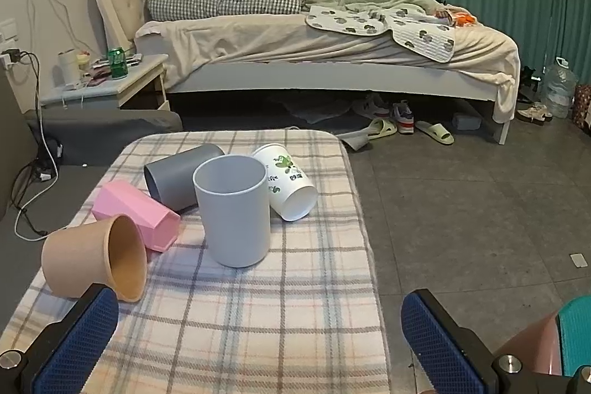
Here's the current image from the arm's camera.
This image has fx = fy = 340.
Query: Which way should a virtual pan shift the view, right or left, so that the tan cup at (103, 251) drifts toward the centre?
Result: left
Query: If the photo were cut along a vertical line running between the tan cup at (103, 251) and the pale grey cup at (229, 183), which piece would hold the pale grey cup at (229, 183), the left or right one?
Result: right
